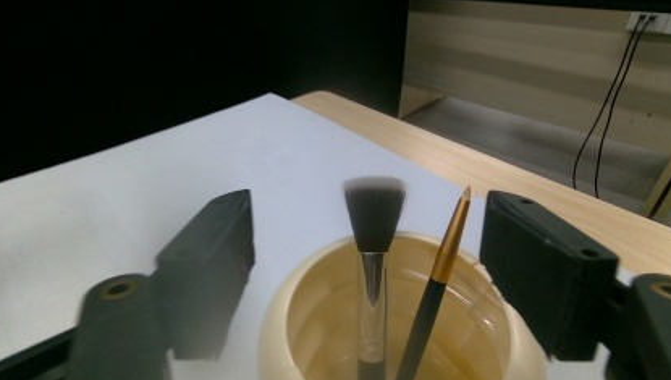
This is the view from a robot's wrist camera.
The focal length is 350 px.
- point 542,181 distance from the fluffy brush at 372,212 (cm): 32
- the fluffy brush at 372,212 observed depth (cm): 13
- sensor-to-thin brush at 443,259 distance (cm): 13
- camera range gap point 616,94 over point 160,157 (cm): 67
- camera range to point 542,181 (cm): 37
- Euclidean distance point 616,94 to the thin brush at 443,259 (cm): 135
- point 346,25 camera depth (cm): 105
